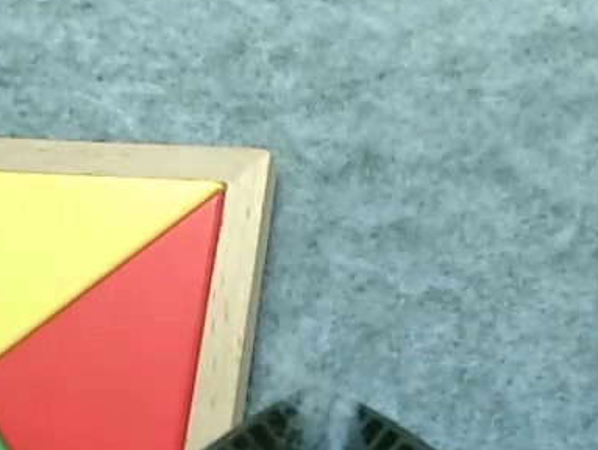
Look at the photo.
the point at (38,13) vs the point at (330,177) nearer	the point at (330,177)
est. distance the point at (330,177) to the point at (38,13)	10 cm
distance from camera to the point at (305,374)	16 cm
the point at (506,442) distance from viewpoint	15 cm
the point at (542,219) depth from viewpoint	16 cm
the point at (16,402) depth	15 cm
